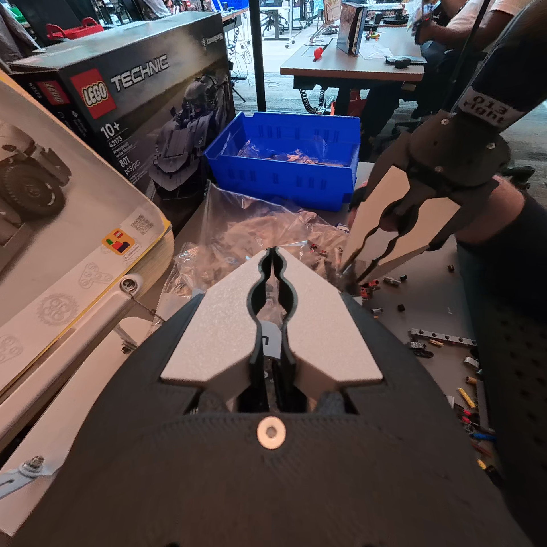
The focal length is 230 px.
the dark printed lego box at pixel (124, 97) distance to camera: 30 cm
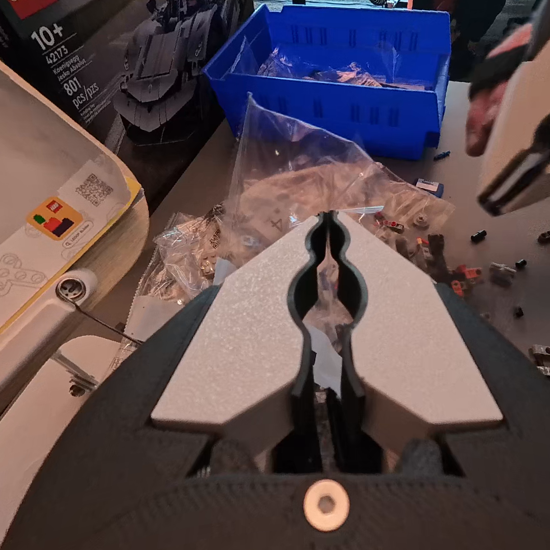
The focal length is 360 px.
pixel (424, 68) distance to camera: 51 cm
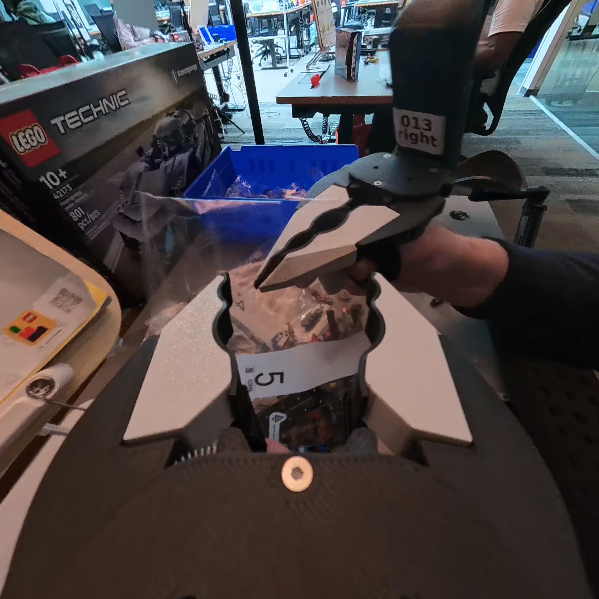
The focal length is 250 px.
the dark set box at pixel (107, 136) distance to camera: 32 cm
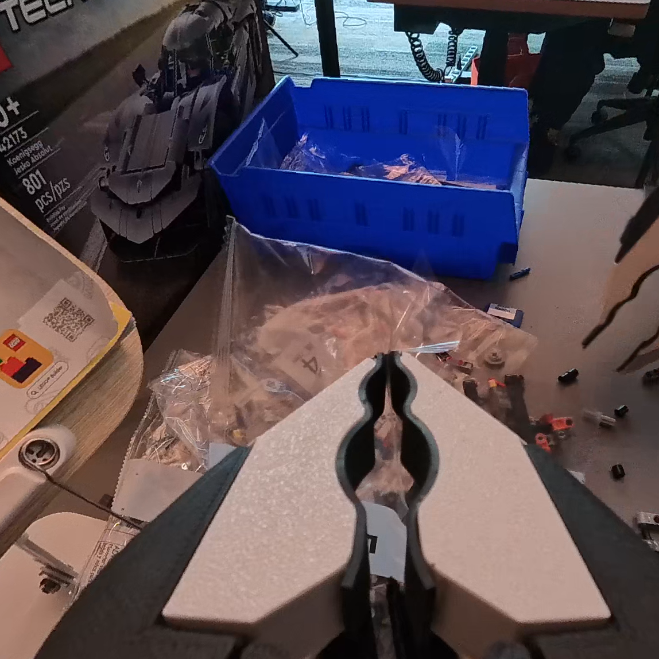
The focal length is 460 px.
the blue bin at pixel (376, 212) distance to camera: 45 cm
